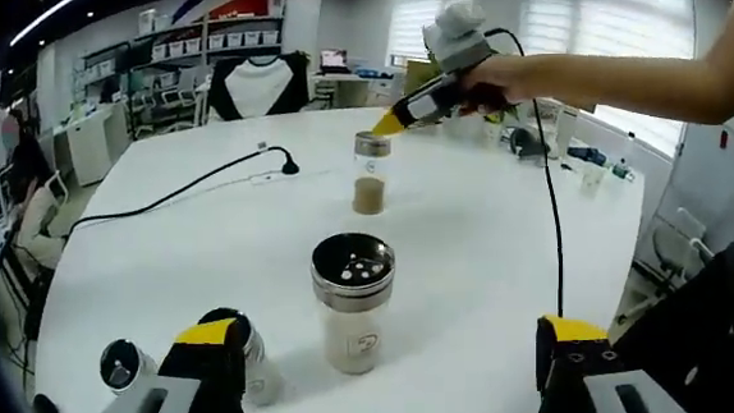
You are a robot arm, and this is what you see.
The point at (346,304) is 108 mm above the tabletop.
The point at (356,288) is 121 mm above the tabletop.
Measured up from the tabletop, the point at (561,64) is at 276 mm.
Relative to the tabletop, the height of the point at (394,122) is 161 mm.
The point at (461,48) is 265 mm above the tabletop.
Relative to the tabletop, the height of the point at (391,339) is 0 mm.
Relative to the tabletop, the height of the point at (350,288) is 121 mm.
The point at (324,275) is 122 mm above the tabletop.
